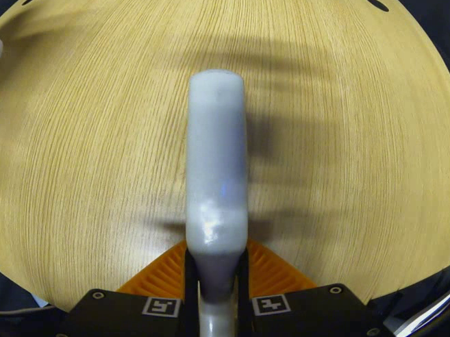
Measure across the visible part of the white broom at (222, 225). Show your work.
Physical span ≈ 3.3 cm
Edges: (185, 225), (248, 225)
Span in the image = 248 - 185 = 63 px
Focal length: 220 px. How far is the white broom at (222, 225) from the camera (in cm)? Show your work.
Distance from the camera = focal length · physical span / span in the image = 220 · 3.3 / 63 = 11.5 cm
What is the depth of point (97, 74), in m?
0.20
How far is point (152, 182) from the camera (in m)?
0.17
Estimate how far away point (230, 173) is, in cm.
10.8
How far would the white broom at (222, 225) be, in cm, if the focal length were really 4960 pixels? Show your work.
Distance from the camera = focal length · physical span / span in the image = 4960 · 3.3 / 63 = 259.8 cm
